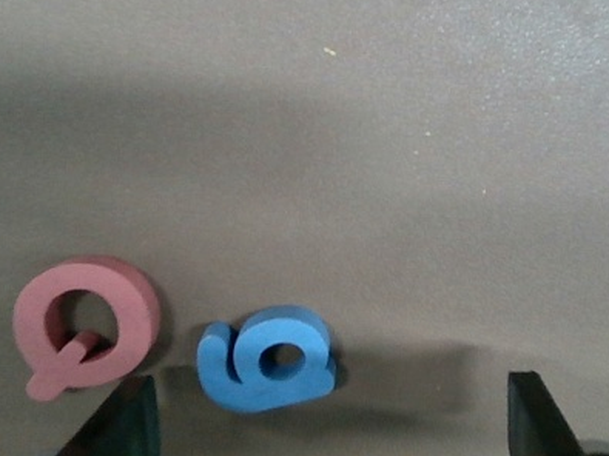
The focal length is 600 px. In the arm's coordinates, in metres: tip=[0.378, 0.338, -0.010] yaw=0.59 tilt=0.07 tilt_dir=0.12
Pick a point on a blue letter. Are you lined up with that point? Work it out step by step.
Blue letter: pixel (264, 361)
Going straight down, the gripper lands at: (334, 381)
Offset right in the image ≈ -0.017 m
Offset up in the image ≈ 0.012 m
Image right, in the arm's axes = (cos(yaw), sin(yaw)) = (cos(0.59), sin(0.59)) = (0.831, 0.556)
Image up, in the arm's axes = (-sin(yaw), cos(yaw)) = (-0.556, 0.831)
Move = offset right * image right + offset up * image up = -0.017 * (0.831, 0.556) + 0.012 * (-0.556, 0.831) = (-0.021, 0.001) m
Target = tip + move = (0.378, 0.338) + (-0.021, 0.001) = (0.357, 0.339) m
Distance to move = sqrt((-0.021)^2 + 0.001^2) = 0.021 m
Lined up (within 0.02 m)? 0.021 >= 0.02, so no
